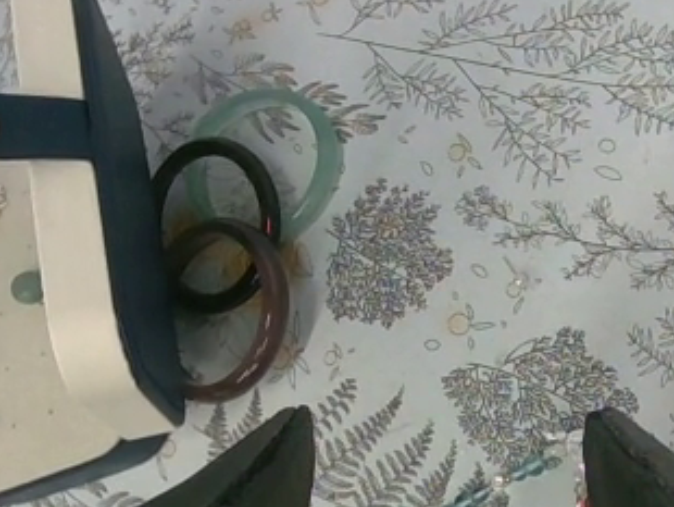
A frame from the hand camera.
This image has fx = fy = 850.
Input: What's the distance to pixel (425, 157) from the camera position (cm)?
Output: Approx. 36.1 cm
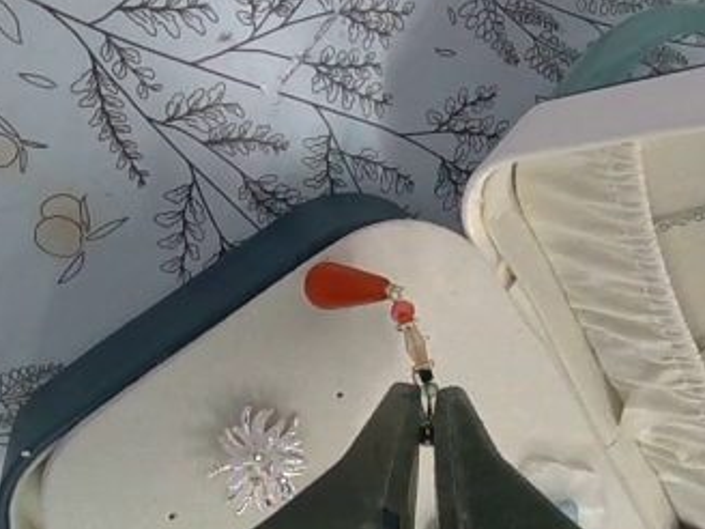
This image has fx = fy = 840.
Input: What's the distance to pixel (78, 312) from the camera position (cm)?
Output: Approx. 18.5 cm
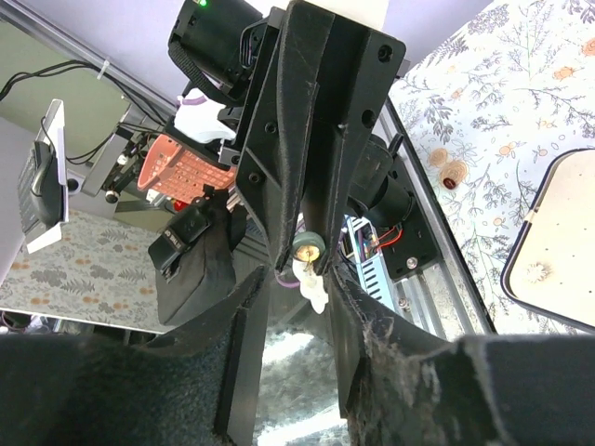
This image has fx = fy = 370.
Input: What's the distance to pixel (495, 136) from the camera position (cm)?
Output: Approx. 44.6 cm
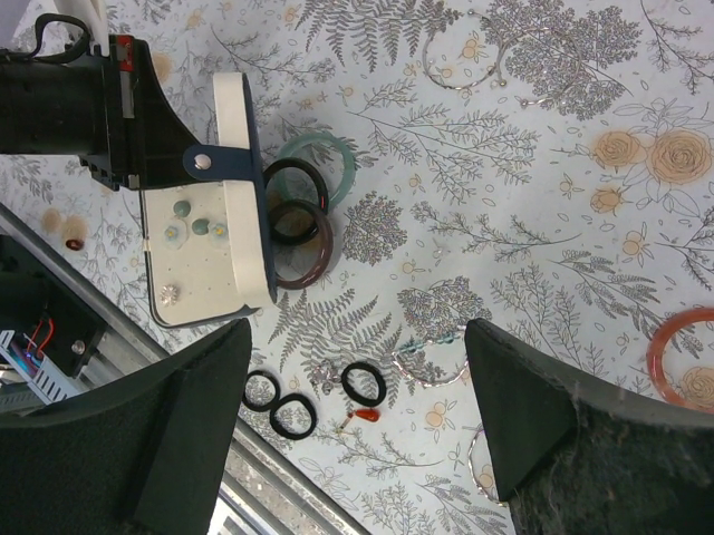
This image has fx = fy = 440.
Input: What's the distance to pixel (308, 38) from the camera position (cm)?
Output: Approx. 41.2 cm
